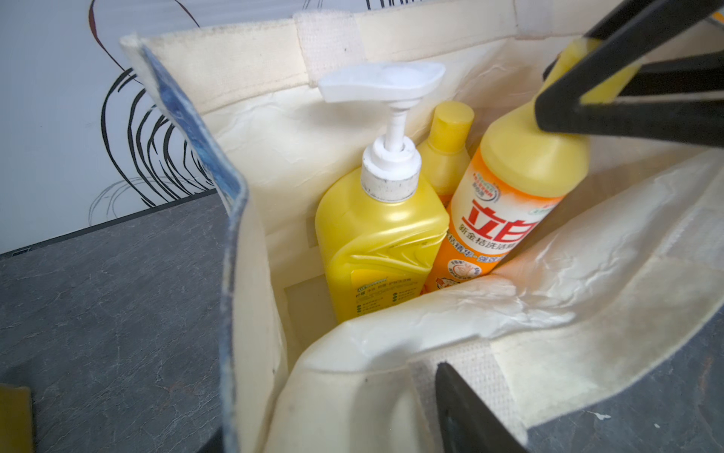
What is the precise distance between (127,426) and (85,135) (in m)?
0.374

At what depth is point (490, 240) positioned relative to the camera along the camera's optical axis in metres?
0.159

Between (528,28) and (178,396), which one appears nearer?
(528,28)

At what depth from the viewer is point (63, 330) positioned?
329 millimetres

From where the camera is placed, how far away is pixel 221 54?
0.114 meters

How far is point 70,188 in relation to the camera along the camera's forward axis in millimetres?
404

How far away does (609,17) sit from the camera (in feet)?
0.361

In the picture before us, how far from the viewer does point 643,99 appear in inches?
3.66

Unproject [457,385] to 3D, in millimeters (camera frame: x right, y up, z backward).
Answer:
(31, -46, -79)

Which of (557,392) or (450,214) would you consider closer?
(557,392)

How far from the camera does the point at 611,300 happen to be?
115 millimetres

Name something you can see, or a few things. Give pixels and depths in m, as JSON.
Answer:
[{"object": "orange bottle", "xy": [505, 219], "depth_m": 0.146}]

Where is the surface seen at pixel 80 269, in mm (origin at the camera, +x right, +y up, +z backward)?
(-417, -56, -378)

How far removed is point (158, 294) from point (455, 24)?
17.76 inches

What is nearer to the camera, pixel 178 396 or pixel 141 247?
pixel 178 396

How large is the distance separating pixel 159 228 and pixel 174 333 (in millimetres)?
184

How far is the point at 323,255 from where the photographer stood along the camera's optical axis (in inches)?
7.14

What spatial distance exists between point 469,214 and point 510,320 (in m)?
0.065
